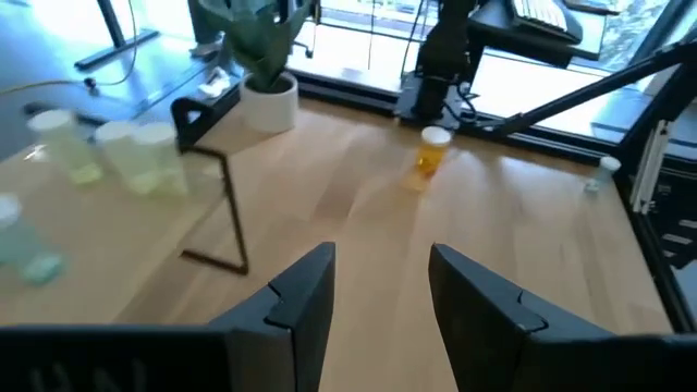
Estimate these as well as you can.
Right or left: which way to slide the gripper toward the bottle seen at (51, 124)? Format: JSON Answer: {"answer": "left"}
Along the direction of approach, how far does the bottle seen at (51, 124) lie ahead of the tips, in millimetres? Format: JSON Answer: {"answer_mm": 171}
